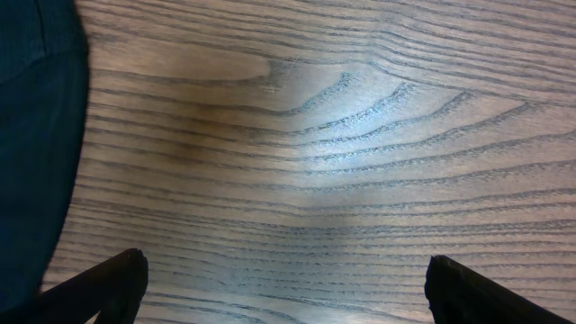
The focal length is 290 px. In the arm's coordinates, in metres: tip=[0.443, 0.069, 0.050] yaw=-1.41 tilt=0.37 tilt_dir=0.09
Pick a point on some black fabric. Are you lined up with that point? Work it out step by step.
Black fabric: pixel (42, 41)
Going straight down, the gripper lands at: (283, 218)
Offset right in the picture ≈ -0.110 m
Offset up in the picture ≈ 0.084 m
Picture right, in the arm's axes = (cos(yaw), sin(yaw)) = (cos(-1.41), sin(-1.41)) = (0.160, -0.987)
Picture up, in the arm's axes = (-sin(yaw), cos(yaw)) = (0.987, 0.160)
Move = offset right * picture right + offset up * picture up = -0.110 * (0.160, -0.987) + 0.084 * (0.987, 0.160) = (0.065, 0.122) m
Goal = tip + move = (0.443, 0.069) + (0.065, 0.122) = (0.508, 0.191) m
Distance to move = sqrt(0.065^2 + 0.122^2) = 0.138 m
Lined up (within 0.02 m)? 0.138 >= 0.02, so no
